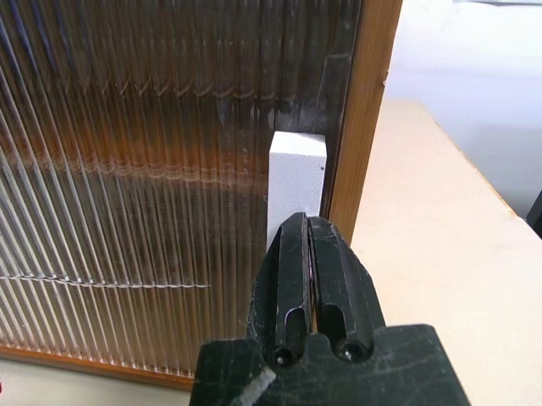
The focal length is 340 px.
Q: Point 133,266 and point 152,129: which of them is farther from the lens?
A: I think point 133,266.
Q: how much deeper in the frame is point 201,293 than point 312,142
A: I'd say 6.6 cm.
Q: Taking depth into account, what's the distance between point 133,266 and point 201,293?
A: 3.6 cm or so.
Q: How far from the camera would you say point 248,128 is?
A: 12.1 cm from the camera.
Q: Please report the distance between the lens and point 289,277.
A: About 7.8 cm from the camera.
